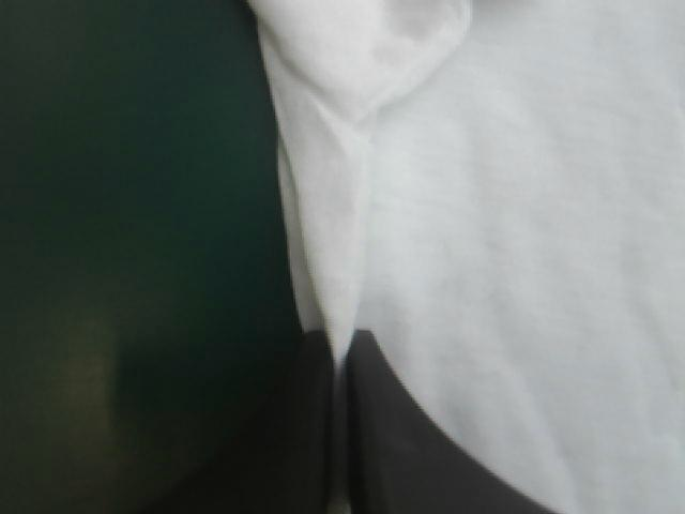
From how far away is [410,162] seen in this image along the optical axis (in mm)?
127

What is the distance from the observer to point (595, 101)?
0.420 feet

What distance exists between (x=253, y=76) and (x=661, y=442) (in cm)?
13.2

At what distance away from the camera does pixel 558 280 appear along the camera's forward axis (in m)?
0.129

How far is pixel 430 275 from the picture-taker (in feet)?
0.416

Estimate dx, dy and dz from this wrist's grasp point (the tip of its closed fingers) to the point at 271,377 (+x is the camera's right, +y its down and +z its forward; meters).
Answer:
(-0.017, 0.003, 0.005)

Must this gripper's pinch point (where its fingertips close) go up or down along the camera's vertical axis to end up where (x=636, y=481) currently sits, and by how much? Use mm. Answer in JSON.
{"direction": "down", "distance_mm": 30}

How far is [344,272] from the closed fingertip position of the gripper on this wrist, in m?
0.022

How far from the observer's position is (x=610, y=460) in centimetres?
13.0

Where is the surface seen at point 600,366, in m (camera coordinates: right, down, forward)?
(0.064, 0.033, 0.129)

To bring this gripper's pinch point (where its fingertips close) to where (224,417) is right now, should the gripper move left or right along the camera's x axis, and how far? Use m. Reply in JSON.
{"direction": "left", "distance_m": 0.028}

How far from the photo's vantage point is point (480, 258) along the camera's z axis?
0.128 metres

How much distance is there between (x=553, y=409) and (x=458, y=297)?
3.6 cm

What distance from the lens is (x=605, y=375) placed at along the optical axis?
0.130 m

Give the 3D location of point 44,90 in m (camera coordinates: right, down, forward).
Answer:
(-0.068, -0.033, 0.124)

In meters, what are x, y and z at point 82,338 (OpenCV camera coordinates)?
(-0.060, 0.025, 0.125)

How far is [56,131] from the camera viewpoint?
12.4cm

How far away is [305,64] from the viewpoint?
122 millimetres

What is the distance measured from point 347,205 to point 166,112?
4.8cm

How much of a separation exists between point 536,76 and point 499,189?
28 mm

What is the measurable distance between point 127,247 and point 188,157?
2.6cm

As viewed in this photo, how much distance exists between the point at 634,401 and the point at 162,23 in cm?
14.4
